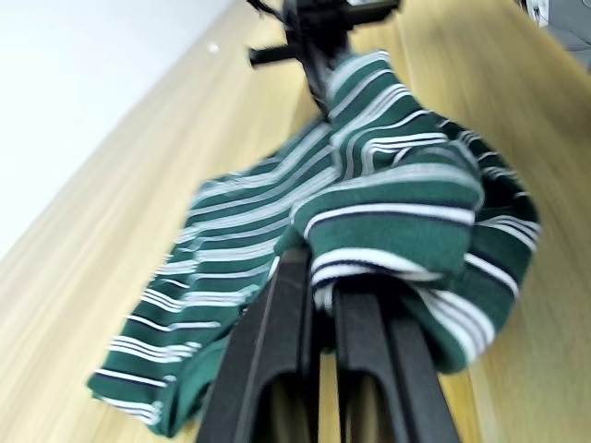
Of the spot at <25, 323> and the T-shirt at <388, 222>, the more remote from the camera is the spot at <25, 323>.
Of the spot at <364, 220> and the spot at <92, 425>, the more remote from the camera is the spot at <92, 425>.
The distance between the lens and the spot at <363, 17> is 21.8 cm.
